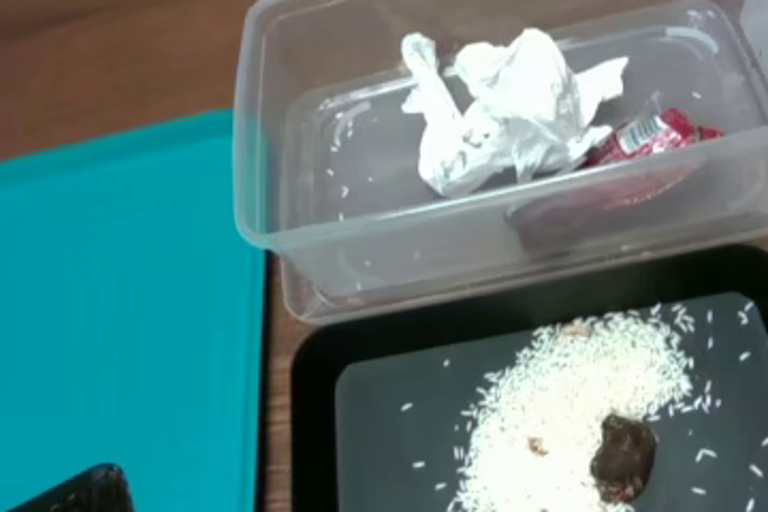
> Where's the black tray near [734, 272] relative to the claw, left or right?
right
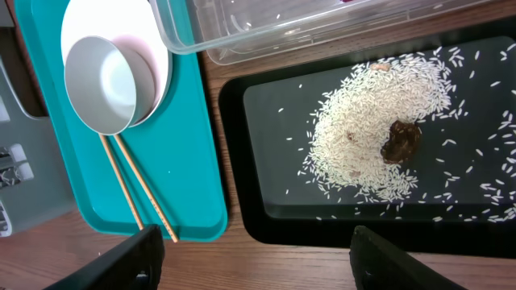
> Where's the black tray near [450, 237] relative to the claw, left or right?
right
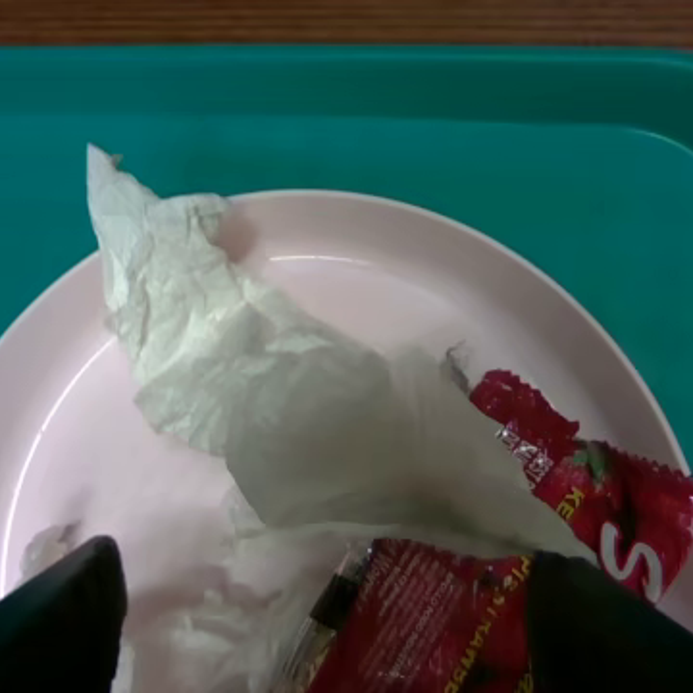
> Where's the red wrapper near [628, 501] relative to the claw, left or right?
right
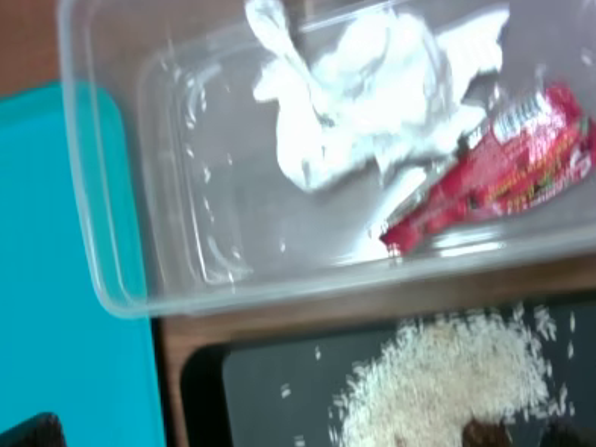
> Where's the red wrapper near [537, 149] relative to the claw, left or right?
right
